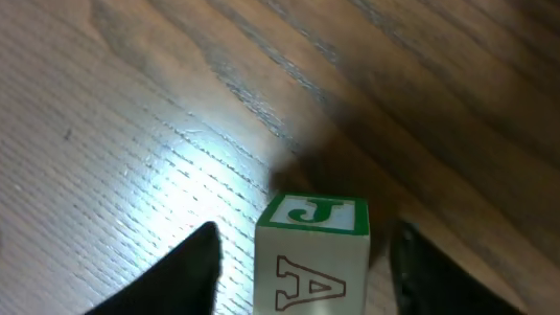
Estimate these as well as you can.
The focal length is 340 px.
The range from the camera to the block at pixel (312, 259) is 8.0 cm.
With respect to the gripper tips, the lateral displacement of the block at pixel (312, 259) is 0.4 cm to the right.
